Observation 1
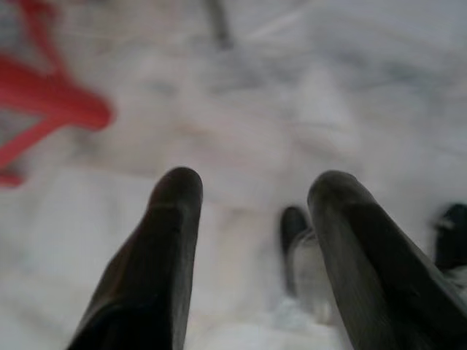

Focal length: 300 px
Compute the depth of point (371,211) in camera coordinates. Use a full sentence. The estimated depth of point (371,211) from the camera is 3 inches.
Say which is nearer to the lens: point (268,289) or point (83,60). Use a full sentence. Comparing how far point (268,289) and point (83,60) are from the camera, the nearer is point (268,289).
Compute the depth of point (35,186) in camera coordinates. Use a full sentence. The distance from the camera to point (35,186) is 29 inches.
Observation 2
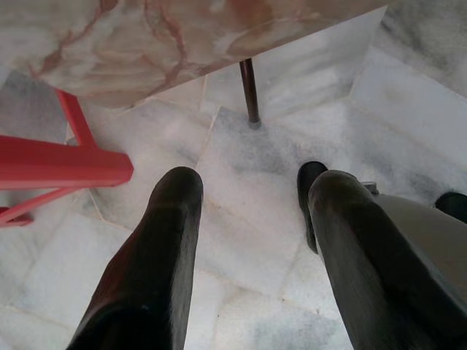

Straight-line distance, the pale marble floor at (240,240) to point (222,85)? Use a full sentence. A string stretched from the pale marble floor at (240,240) to point (222,85) would measure 14 inches.
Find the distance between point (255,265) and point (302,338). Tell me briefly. Straight-line distance, point (255,265) to point (302,338): 8 inches.
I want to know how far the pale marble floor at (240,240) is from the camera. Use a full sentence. Measured from the camera, the pale marble floor at (240,240) is 26 inches away.
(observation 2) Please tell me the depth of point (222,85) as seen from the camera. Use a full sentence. The camera sees point (222,85) at a depth of 26 inches.
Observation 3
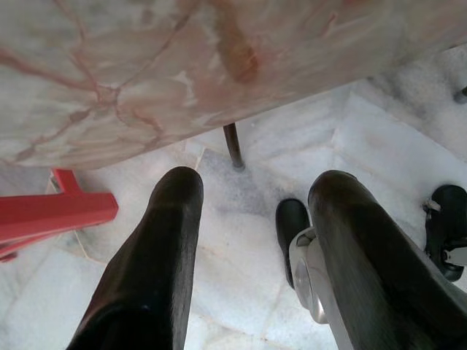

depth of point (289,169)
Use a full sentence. The scene depth at point (289,169) is 25 inches.
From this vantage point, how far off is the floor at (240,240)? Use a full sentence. The floor at (240,240) is at a depth of 26 inches.
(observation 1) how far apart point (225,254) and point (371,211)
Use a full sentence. The real-world distance between point (225,254) and point (371,211) is approximately 23 inches.
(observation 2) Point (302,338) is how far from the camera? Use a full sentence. Relative to the camera, point (302,338) sits at a depth of 25 inches.
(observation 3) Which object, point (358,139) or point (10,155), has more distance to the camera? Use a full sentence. Looking at point (358,139) and point (10,155), the one further back is point (358,139).
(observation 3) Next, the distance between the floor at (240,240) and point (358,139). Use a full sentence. The distance separating the floor at (240,240) and point (358,139) is roughly 13 inches.
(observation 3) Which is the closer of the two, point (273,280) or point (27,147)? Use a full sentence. Between point (27,147) and point (273,280), the nearer to the camera turns out to be point (27,147).
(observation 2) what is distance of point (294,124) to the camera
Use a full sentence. Point (294,124) lies at roughly 25 inches from the camera.
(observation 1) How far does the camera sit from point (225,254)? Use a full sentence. The camera is separated from point (225,254) by 25 inches.
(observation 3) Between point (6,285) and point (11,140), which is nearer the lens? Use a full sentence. Measured from the camera, the closer of point (11,140) and point (6,285) is point (11,140).
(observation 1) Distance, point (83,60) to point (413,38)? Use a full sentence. The estimated distance from point (413,38) to point (83,60) is 31 inches.
